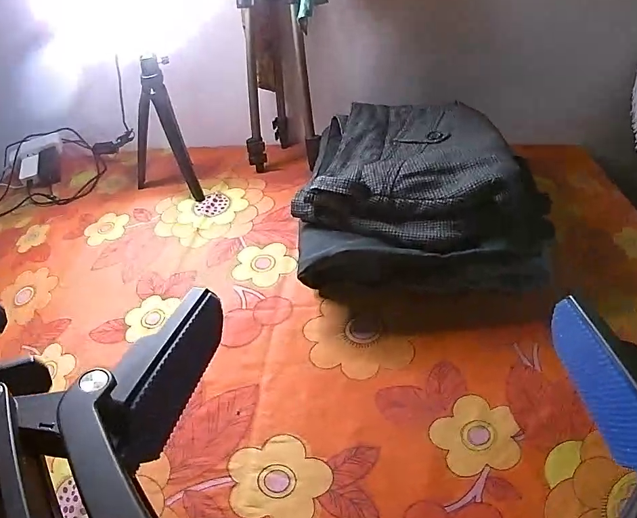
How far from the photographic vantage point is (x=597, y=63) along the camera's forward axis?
0.461m

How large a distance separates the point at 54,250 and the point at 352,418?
0.439m

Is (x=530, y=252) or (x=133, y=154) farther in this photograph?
(x=133, y=154)

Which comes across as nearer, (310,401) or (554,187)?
(310,401)

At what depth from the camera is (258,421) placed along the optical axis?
290 mm

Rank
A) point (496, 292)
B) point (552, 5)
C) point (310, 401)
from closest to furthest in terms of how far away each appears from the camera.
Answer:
point (310, 401) < point (496, 292) < point (552, 5)

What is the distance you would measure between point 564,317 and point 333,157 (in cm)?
39.7

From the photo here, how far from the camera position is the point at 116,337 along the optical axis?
36.5 cm

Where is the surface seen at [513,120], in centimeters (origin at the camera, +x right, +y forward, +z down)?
(28.8, 54.6, -20.1)

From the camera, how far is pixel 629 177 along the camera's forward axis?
22.01 inches

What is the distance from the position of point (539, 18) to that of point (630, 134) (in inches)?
10.03

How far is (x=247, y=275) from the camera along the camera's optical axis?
1.373ft

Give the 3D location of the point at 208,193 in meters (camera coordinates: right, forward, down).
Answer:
(-0.152, 0.557, -0.085)

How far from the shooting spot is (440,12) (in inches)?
18.59

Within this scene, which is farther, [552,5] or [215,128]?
[215,128]

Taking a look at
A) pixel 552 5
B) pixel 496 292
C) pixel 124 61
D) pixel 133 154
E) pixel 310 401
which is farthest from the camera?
pixel 133 154

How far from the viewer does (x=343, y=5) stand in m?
0.491

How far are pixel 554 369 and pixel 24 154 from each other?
87.2cm

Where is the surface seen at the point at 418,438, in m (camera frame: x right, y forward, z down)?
(0.063, 0.265, 0.127)

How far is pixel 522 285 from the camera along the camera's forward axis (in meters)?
0.324

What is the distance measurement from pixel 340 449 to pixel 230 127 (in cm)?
52.5

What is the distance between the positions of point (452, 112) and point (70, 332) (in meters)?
0.490

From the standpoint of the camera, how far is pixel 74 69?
596 mm
